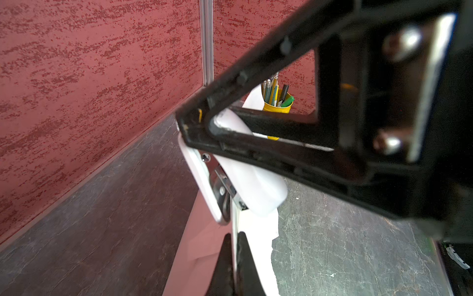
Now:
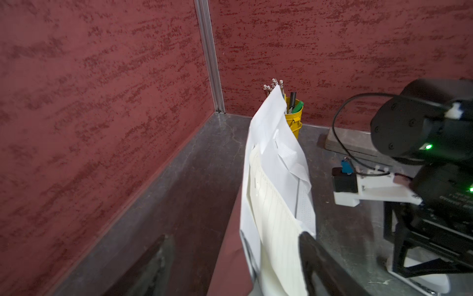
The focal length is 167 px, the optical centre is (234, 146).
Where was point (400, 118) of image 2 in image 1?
moved
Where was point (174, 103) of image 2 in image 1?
[158, 69]
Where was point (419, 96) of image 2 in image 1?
moved
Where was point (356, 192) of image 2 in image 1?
moved
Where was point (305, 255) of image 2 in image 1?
on the gripper
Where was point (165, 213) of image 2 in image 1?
[136, 187]
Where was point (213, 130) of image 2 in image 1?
hidden
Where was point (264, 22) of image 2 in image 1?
[271, 0]
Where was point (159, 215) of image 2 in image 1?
[128, 188]
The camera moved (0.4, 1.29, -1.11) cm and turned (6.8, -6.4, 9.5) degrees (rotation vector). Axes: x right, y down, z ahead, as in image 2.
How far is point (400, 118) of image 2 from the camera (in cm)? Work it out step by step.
In image 1: it moved, so can't triangulate
Depth by eye ≈ 16.9 cm
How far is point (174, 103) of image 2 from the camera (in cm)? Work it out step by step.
In image 1: (158, 69)
Lens distortion: small
Corrected for the turn = (158, 69) rotated by (-6.8, 6.4, -9.5) degrees = (173, 105)
Parallax in y = 105 - 103 = 2 px, too small to triangulate
Depth by eye ≈ 52.0 cm
